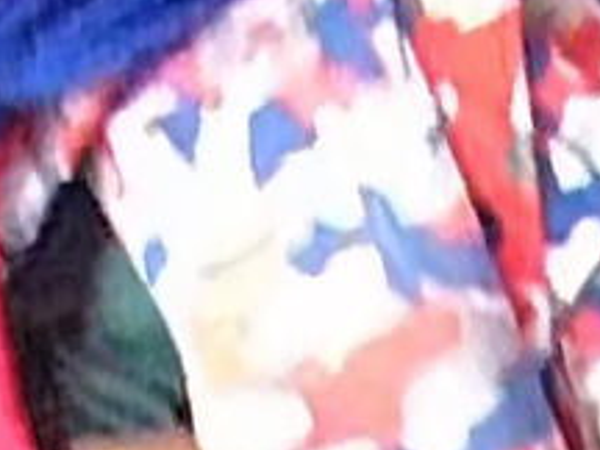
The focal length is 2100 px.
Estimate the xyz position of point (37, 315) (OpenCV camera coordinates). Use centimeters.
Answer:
(-8.2, 2.8, 66.8)

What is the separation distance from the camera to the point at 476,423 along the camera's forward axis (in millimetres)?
634

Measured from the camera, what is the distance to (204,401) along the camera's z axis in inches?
25.44

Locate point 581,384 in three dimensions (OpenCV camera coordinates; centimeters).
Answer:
(9.0, 5.1, 66.5)

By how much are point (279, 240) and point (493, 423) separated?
0.087 m

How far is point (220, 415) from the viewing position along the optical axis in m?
0.640

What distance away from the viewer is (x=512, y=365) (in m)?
0.641

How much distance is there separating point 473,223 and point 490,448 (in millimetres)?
69

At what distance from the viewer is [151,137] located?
68.4 centimetres

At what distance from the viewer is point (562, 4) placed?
2.236 feet

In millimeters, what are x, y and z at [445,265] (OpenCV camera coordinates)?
(44, 12, 639)

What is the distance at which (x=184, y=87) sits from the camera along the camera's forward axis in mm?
687

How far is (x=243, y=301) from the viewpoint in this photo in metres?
0.654

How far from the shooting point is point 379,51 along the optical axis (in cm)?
66.4
